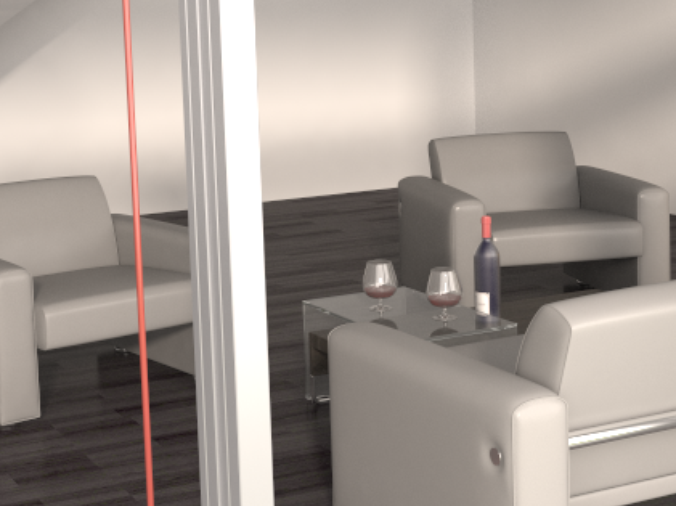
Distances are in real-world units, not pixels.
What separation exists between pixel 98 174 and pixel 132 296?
14.3ft

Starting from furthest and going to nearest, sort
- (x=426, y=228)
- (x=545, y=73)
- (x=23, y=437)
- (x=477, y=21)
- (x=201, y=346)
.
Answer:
(x=477, y=21) → (x=545, y=73) → (x=426, y=228) → (x=23, y=437) → (x=201, y=346)

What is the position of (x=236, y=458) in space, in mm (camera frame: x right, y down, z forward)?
(-153, 307, 2155)

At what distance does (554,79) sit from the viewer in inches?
370

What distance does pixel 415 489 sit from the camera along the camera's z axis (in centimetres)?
334

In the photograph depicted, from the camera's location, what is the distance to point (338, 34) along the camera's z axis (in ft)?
31.7

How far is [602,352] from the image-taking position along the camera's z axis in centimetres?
309

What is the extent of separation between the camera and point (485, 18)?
32.9ft

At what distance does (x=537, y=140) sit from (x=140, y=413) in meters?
2.53

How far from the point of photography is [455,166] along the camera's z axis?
6.38 meters

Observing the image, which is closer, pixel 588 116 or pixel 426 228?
pixel 426 228

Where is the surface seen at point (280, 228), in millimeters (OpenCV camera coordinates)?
(-345, -145, 8469)

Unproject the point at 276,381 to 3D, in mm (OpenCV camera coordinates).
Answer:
(-222, 461, 5166)

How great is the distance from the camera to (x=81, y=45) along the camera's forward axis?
8.83 metres

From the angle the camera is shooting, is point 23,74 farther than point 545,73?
No

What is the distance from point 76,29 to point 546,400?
6.37 metres

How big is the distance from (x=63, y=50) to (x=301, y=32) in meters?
1.67

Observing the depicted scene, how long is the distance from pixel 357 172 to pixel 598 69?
72.8 inches

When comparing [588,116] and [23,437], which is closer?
[23,437]

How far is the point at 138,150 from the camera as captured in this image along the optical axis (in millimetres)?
9113

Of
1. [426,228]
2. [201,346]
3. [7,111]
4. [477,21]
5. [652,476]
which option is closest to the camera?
[201,346]

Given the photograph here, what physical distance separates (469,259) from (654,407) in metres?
2.56

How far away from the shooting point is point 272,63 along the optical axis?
9.47m
